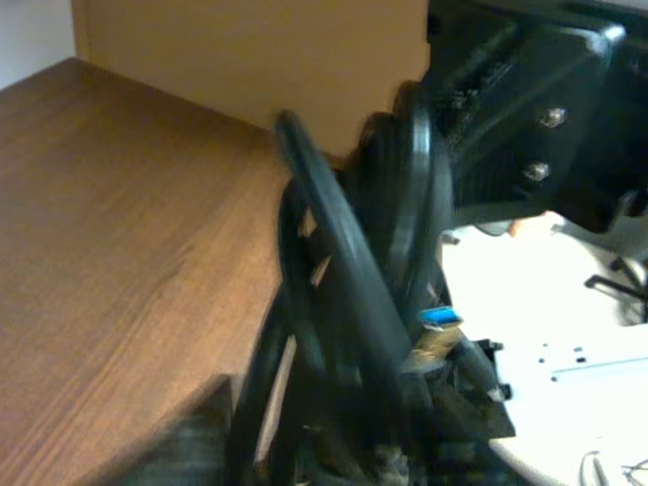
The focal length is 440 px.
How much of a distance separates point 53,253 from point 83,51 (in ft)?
1.786

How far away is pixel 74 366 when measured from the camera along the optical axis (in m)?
0.454

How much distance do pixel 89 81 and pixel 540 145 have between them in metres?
0.913

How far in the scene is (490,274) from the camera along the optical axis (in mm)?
2148

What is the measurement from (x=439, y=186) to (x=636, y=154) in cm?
8.4

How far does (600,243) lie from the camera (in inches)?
105.20

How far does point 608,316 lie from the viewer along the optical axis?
2192 mm

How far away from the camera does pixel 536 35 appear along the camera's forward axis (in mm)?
124

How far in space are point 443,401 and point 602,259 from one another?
3000mm

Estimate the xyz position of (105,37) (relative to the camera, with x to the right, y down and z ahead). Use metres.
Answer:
(-0.423, -0.400, 0.858)

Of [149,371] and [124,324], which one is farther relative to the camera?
[124,324]

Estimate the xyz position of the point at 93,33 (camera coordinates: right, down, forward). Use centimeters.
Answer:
(-44.7, -40.8, 85.8)

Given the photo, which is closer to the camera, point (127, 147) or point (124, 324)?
point (124, 324)

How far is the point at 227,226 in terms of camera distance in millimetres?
667

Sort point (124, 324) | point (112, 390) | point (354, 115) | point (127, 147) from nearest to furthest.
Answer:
point (112, 390) < point (124, 324) < point (127, 147) < point (354, 115)

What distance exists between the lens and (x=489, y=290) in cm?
204.8

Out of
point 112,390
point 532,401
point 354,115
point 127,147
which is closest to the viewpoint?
point 532,401

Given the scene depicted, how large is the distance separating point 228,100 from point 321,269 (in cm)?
86.1

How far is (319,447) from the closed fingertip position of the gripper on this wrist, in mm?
12

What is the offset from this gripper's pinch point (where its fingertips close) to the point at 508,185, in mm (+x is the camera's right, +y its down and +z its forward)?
(61, -53, 51)

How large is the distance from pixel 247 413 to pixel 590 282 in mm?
2718

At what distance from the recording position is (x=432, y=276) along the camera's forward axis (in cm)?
9.8

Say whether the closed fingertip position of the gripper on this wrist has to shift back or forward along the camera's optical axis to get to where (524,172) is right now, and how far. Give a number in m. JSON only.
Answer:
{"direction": "forward", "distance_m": 0.049}

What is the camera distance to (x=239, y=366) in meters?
0.507

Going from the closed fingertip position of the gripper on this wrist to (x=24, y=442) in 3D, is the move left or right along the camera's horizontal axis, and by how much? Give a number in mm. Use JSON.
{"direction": "left", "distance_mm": 269}

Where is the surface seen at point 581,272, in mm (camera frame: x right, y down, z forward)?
(1445, 163, 2408)

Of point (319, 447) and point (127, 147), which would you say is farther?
point (127, 147)
